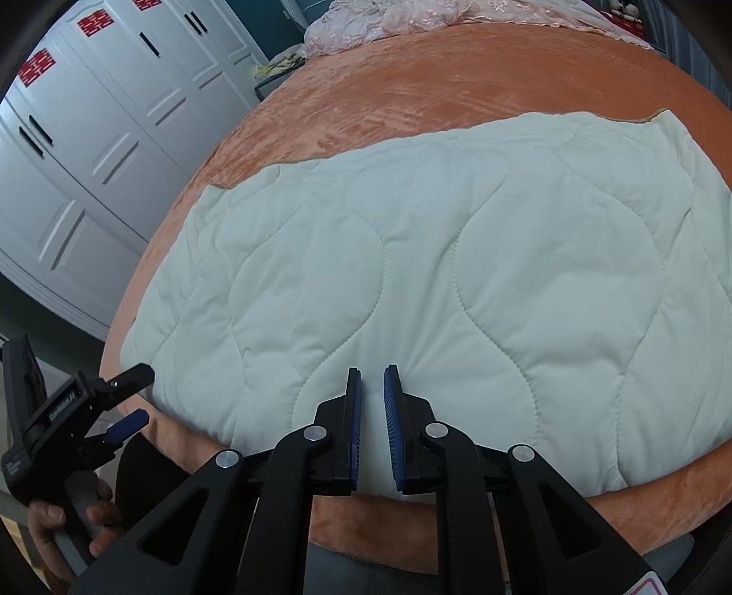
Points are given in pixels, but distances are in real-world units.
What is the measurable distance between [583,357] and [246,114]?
6.398 ft

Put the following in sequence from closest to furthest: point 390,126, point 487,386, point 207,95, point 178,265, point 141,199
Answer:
point 487,386 < point 178,265 < point 390,126 < point 141,199 < point 207,95

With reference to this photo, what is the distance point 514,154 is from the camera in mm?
153

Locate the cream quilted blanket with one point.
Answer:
(438, 283)

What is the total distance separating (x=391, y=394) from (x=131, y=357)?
0.809 feet

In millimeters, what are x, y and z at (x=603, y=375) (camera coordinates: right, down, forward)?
(96, 27, 84)

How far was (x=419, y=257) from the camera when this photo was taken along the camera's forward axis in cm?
14.1

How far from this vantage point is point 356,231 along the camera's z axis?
16.5 centimetres

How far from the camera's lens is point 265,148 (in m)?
0.46

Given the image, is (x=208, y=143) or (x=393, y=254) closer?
(x=393, y=254)

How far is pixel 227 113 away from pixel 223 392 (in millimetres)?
1744

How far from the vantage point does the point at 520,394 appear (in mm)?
100

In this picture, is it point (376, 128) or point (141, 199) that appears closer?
point (376, 128)

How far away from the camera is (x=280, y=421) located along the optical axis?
129 millimetres

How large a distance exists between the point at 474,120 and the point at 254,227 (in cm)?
28.8

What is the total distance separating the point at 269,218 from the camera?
19.9 centimetres

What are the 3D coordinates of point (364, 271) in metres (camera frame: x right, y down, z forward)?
(-0.002, -0.020, 0.150)

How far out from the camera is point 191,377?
161 millimetres
